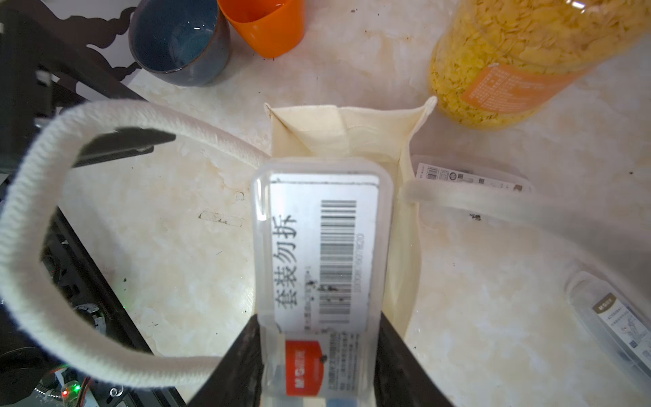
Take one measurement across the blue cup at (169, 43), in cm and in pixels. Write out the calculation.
True span ≈ 14.2 cm
Opposite edges: (128, 43), (230, 43)
Span in the image = 230 - 128 = 102 px
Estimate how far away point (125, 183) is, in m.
0.365
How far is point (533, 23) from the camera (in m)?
0.166
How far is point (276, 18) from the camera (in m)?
0.283
